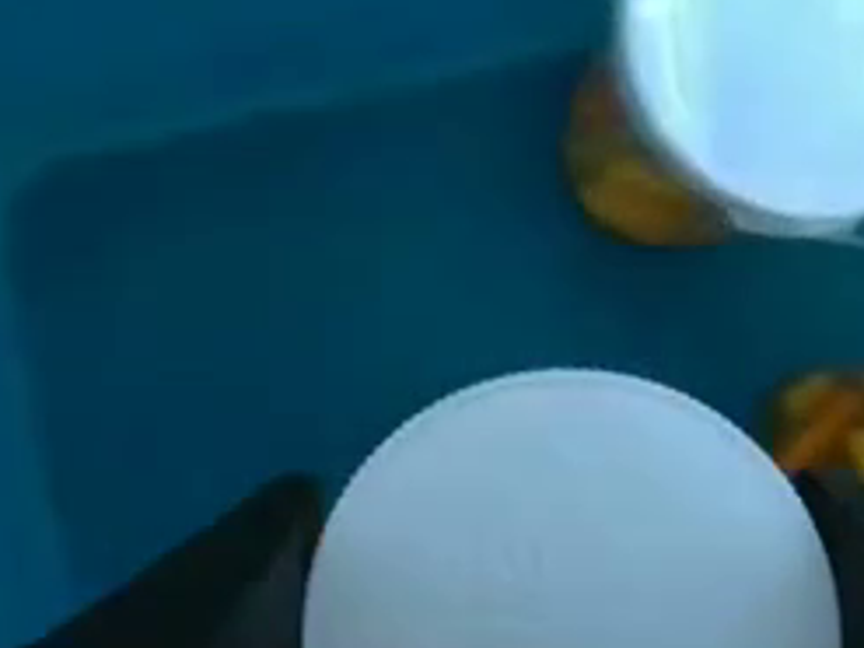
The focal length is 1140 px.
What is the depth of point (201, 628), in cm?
7.3
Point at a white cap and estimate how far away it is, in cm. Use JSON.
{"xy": [571, 625], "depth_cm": 9.1}
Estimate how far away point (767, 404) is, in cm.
19.8
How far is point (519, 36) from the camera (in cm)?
18.9
